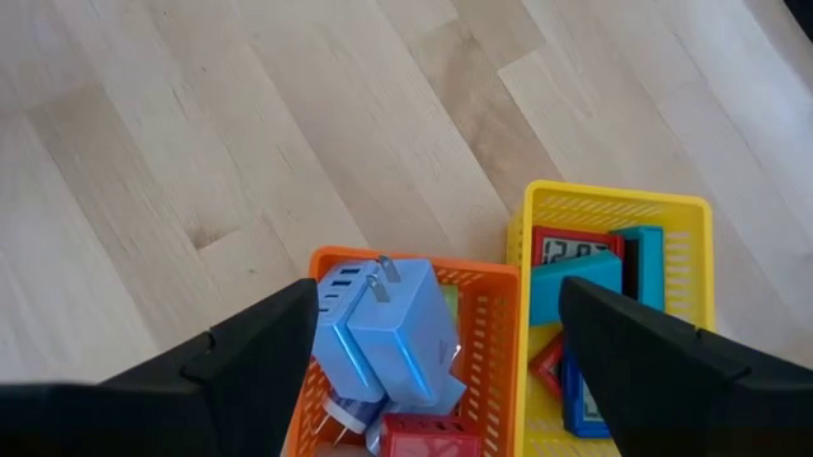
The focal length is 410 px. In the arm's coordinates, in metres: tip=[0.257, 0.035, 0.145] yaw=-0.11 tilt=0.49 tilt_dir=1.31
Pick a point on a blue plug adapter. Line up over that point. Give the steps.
Blue plug adapter: at (380, 338)
Spot straight below the gripper: (415, 290)
Error right in the image ≈ -0.016 m
Error up in the image ≈ -0.020 m
Image right, in the arm's axes = (cos(yaw), sin(yaw)) = (cos(-0.11), sin(-0.11)) = (0.994, -0.110)
Image up, in the arm's axes = (-sin(yaw), cos(yaw)) = (0.110, 0.994)
Move = error right × image right + error up × image up = -0.016 × (0.994, -0.110) + (-0.020) × (0.110, 0.994) = (-0.018, -0.018) m
Goal = tip + move = (0.257, 0.035) + (-0.018, -0.018) = (0.239, 0.017) m
Distance to move = √((-0.018)² + (-0.018)²) = 0.025 m
Already lined up (within 0.02 m)? 0.025 ≥ 0.02, so no
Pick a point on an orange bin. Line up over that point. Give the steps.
Orange bin: at (473, 268)
Spot straight below the gripper: (415, 290)
Error right in the image ≈ 0.033 m
Error up in the image ≈ 0.011 m
Image right, in the arm's axes = (cos(yaw), sin(yaw)) = (cos(-0.11), sin(-0.11)) = (0.994, -0.110)
Image up, in the arm's axes = (-sin(yaw), cos(yaw)) = (0.110, 0.994)
Move = error right × image right + error up × image up = 0.033 × (0.994, -0.110) + 0.011 × (0.110, 0.994) = (0.034, 0.007) m
Goal = tip + move = (0.257, 0.035) + (0.034, 0.007) = (0.291, 0.042) m
Distance to move = √(0.034² + 0.007²) = 0.035 m
Already lined up (within 0.02 m)? 0.035 ≥ 0.02, so no
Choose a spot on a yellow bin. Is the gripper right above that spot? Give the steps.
Yellow bin: at (610, 197)
Spot straight below the gripper: (415, 290)
Error right in the image ≈ 0.113 m
Error up in the image ≈ 0.051 m
Image right, in the arm's axes = (cos(yaw), sin(yaw)) = (cos(-0.11), sin(-0.11)) = (0.994, -0.110)
Image up, in the arm's axes = (-sin(yaw), cos(yaw)) = (0.110, 0.994)
Move = error right × image right + error up × image up = 0.113 × (0.994, -0.110) + 0.051 × (0.110, 0.994) = (0.118, 0.038) m
Goal = tip + move = (0.257, 0.035) + (0.118, 0.038) = (0.375, 0.073) m
Distance to move = √(0.118² + 0.038²) = 0.124 m
Lined up (within 0.02 m)? 0.124 ≥ 0.02, so no
